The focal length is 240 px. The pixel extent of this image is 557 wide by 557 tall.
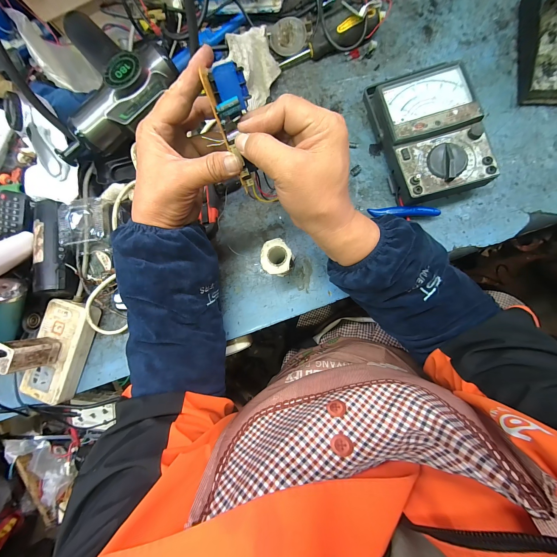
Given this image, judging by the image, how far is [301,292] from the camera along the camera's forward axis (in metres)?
0.35

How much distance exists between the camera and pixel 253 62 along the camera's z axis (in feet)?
1.20

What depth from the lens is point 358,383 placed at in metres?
0.24

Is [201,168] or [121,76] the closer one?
[201,168]

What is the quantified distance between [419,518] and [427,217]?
32.7cm

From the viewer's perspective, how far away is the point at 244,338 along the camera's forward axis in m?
0.40

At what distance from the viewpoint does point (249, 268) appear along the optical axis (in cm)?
36.8

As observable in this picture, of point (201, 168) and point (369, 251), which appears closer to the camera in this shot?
point (201, 168)

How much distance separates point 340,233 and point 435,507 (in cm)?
20.8

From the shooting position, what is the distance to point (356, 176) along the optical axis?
0.36 meters

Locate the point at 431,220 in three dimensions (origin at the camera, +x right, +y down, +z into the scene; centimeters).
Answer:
(21.5, -8.2, 33.8)

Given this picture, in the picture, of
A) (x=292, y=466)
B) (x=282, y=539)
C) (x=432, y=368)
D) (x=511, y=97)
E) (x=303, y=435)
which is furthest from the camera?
(x=511, y=97)

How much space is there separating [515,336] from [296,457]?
0.773 feet

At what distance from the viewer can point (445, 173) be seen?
0.30 m

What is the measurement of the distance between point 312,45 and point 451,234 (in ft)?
1.17

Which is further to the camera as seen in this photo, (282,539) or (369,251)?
(369,251)

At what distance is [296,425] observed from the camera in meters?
0.21

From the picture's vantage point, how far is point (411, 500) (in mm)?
162

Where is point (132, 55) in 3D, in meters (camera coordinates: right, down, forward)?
(-0.196, -0.299, 0.322)

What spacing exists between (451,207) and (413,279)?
6.80 inches

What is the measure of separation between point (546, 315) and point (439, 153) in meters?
1.31

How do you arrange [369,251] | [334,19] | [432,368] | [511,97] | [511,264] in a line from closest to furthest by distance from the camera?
[369,251]
[432,368]
[511,97]
[334,19]
[511,264]

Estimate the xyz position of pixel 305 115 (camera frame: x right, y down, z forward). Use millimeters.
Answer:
(22, -133, 195)
